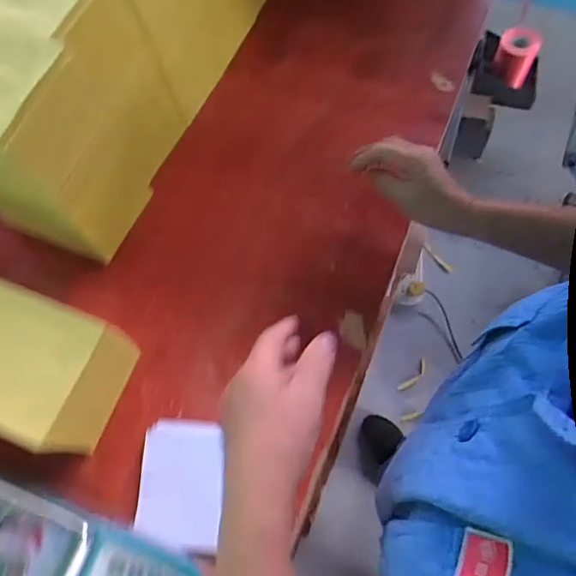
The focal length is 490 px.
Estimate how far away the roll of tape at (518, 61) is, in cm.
164.6
